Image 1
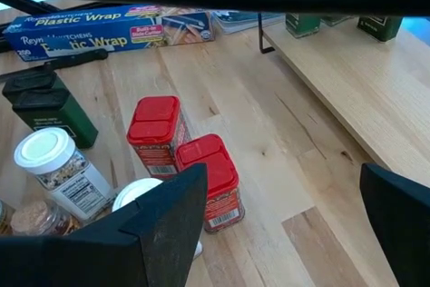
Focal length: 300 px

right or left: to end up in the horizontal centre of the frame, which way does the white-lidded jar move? right
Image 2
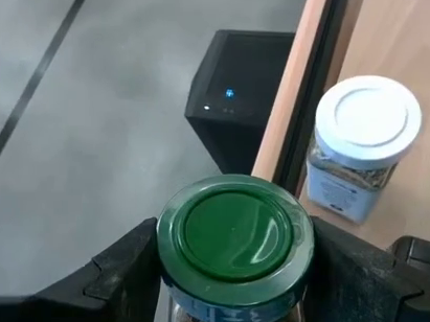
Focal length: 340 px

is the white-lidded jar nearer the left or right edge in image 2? right
